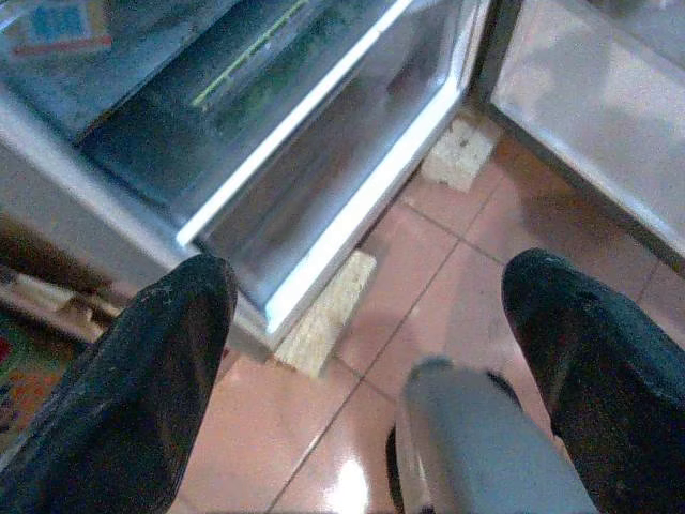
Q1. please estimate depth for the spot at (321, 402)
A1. 67.0 centimeters

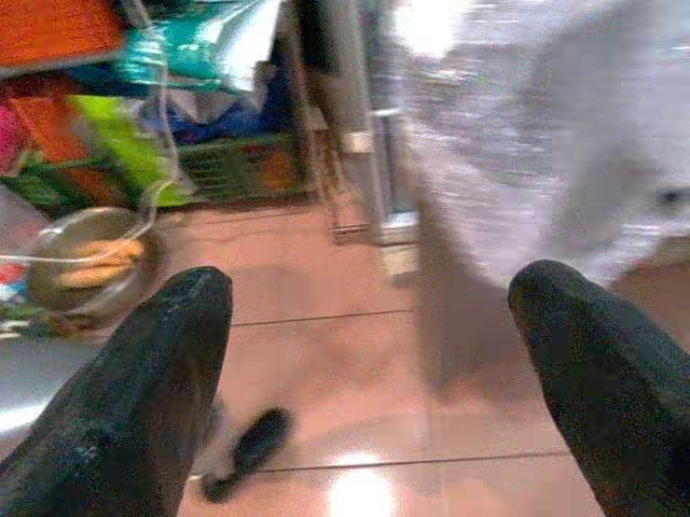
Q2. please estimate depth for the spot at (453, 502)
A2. 74.6 centimeters

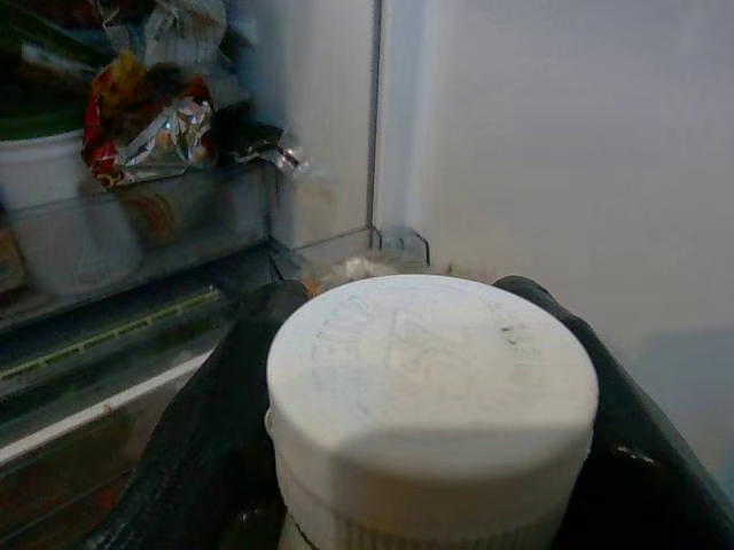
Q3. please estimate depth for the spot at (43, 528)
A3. 36.7 centimeters

